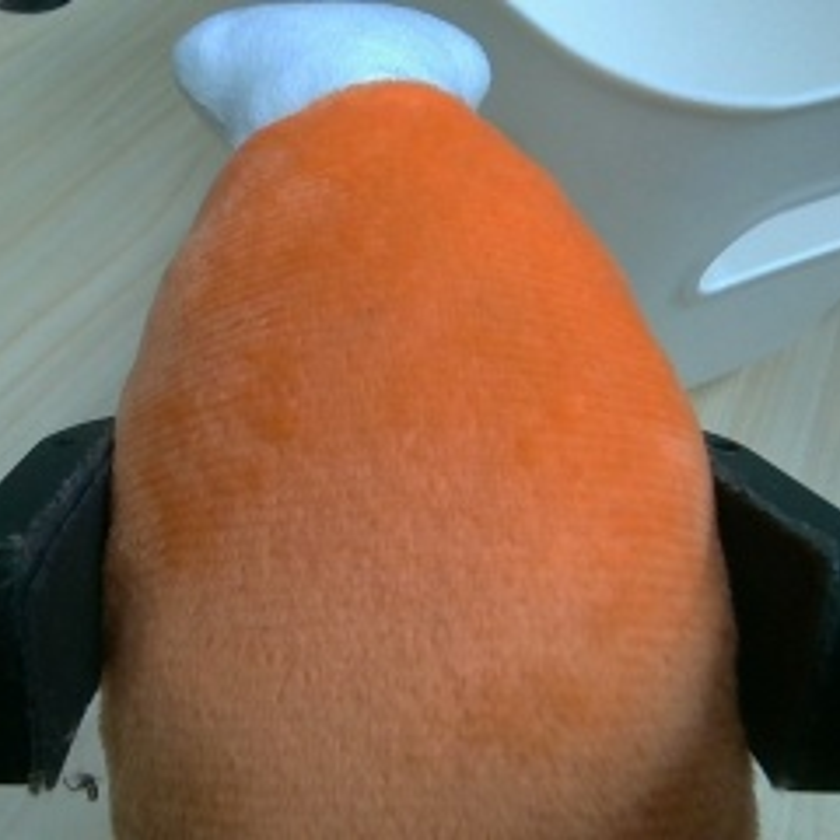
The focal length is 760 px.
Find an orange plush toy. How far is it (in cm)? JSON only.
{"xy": [421, 621], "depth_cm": 6.5}
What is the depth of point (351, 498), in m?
0.07
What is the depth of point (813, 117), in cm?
14.4
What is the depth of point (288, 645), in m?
0.07
